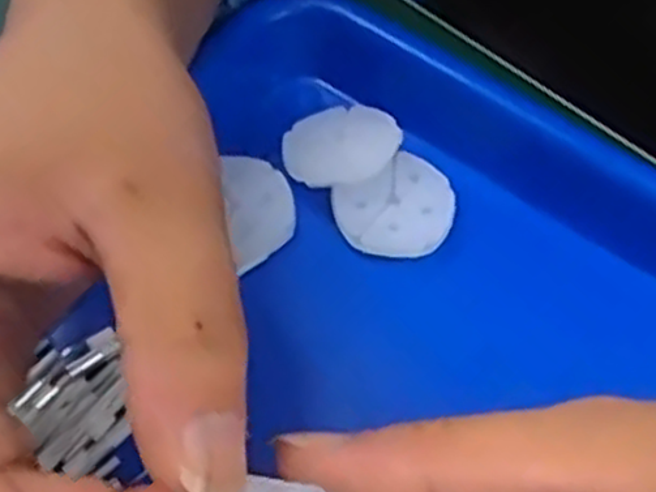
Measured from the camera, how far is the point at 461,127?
334 mm

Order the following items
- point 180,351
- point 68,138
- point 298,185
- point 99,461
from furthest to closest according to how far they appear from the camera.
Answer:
point 298,185, point 99,461, point 68,138, point 180,351

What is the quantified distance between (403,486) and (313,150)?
153mm

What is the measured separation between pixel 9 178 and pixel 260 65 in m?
0.159

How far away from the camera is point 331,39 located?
1.060 feet

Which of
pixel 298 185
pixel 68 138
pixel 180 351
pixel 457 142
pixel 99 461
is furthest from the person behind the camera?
pixel 457 142

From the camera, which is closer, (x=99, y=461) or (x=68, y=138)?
(x=68, y=138)

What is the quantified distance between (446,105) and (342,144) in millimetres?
55

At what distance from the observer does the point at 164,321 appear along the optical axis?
0.161 meters

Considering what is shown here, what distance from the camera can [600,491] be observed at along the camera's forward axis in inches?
6.39

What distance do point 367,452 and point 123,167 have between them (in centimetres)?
7.1

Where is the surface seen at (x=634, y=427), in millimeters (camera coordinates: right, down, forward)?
(57, 34, 172)

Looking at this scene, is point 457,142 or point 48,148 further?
point 457,142

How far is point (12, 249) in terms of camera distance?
17.4 centimetres

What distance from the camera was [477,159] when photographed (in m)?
0.332

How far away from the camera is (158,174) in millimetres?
178

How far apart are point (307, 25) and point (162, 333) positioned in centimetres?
18.5

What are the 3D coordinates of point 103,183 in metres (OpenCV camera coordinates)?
(-0.042, -0.012, 0.174)

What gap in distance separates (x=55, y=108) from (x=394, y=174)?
0.447ft

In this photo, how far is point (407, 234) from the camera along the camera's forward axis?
0.288 meters

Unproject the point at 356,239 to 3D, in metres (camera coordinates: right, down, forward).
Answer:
(0.009, -0.002, 0.287)

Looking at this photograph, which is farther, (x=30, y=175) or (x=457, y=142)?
(x=457, y=142)

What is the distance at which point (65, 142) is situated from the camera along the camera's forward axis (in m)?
0.179
